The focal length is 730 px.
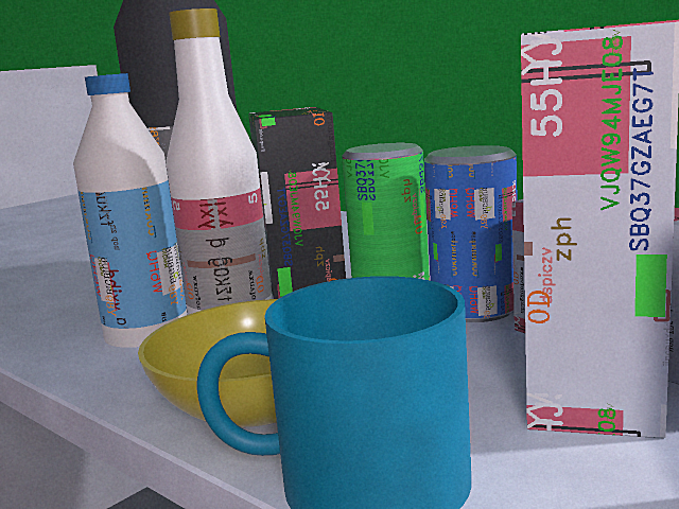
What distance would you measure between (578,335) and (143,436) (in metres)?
0.24

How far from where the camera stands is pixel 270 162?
591 millimetres

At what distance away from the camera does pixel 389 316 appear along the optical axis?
0.37 metres

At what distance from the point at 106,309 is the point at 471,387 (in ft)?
0.91

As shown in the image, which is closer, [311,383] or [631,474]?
[311,383]

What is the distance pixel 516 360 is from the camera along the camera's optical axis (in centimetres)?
46.6

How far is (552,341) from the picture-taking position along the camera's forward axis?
36.3 cm

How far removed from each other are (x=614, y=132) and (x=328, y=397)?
0.573 feet

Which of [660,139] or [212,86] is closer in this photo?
[660,139]

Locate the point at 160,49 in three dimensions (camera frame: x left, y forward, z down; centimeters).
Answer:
(13.3, 54.2, -15.2)

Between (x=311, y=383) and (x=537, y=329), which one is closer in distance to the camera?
(x=311, y=383)

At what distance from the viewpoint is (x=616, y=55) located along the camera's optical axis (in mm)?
320

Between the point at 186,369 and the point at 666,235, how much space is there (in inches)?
11.07

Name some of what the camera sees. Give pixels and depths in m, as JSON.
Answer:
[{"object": "box", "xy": [299, 196], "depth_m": 0.602}, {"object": "can", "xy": [386, 210], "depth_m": 0.574}, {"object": "bottle", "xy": [127, 217], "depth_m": 0.519}]

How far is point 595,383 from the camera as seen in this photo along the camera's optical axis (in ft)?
1.19

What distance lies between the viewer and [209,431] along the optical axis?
0.41 m

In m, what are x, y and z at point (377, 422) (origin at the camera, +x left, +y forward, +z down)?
(-0.015, 0.290, 0.067)

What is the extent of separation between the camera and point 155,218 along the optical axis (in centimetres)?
53.0
